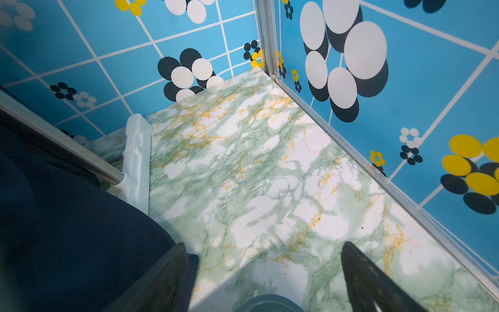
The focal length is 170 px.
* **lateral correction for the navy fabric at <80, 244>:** 7.2 in left.
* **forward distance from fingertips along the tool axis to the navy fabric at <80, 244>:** 2.2 in.
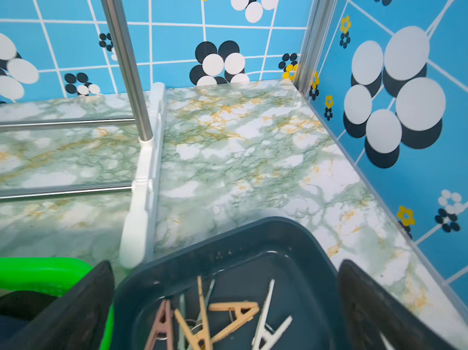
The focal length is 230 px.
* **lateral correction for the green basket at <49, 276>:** 6.5 in left.
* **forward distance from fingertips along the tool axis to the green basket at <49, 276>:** 3.1 in.
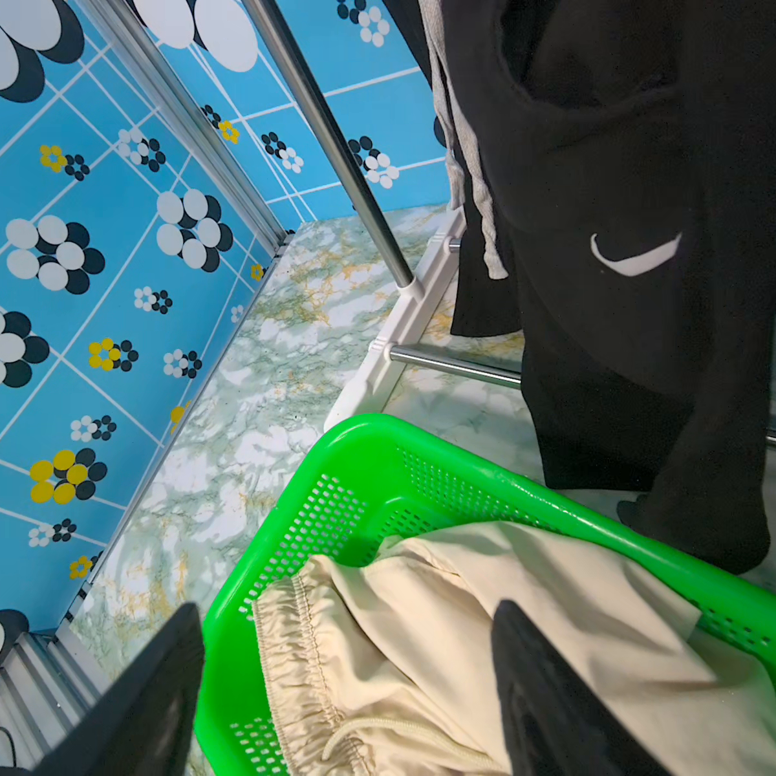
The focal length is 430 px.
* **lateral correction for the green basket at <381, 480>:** 1.7 in right.
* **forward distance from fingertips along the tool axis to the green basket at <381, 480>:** 10.8 in.
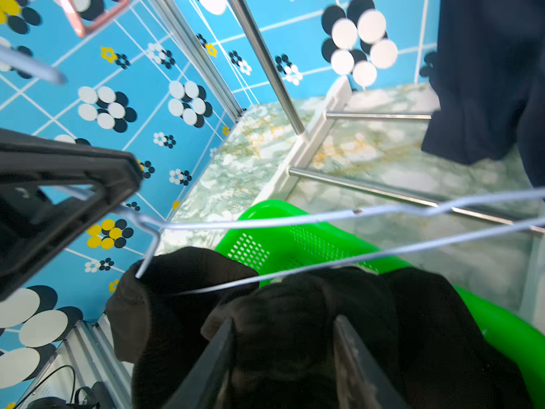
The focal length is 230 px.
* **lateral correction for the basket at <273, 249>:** 0.4 in left.
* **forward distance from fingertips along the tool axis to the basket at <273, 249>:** 10.1 in.
